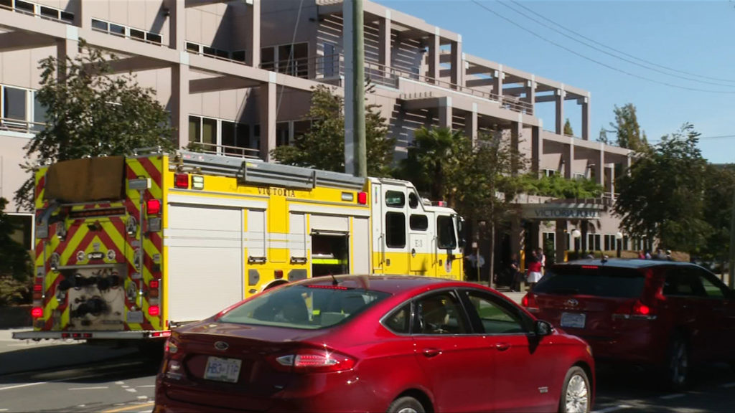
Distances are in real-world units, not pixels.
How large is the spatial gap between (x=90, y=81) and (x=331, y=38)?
73.0 ft

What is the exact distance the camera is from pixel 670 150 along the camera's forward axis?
39281 mm

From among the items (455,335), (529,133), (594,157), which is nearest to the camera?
(455,335)

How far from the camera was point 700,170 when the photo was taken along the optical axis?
3881 cm

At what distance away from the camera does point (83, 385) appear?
11797 mm

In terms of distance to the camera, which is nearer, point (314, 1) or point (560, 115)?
point (314, 1)

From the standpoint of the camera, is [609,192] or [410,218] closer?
[410,218]

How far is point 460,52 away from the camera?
46.8 metres

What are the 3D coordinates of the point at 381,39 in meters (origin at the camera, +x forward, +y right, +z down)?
(40.34, 0.63, -7.46)

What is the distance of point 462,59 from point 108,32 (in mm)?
22953

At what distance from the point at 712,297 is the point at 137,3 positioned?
27.6m

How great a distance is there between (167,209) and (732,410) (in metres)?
7.30

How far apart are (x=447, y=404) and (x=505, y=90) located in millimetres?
52445

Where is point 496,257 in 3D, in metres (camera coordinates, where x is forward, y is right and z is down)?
(46.44, 6.63, 2.64)

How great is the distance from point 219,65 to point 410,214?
17133 millimetres

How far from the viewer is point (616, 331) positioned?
438 inches

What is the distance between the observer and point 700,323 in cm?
1188

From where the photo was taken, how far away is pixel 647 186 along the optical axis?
40.0 metres

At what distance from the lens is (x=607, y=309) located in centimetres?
1122

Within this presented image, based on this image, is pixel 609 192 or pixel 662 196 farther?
pixel 609 192

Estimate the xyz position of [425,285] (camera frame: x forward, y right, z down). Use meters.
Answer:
(7.38, 0.48, 0.64)

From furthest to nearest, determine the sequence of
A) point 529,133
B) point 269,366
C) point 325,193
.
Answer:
1. point 529,133
2. point 325,193
3. point 269,366

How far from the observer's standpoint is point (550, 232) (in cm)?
5272
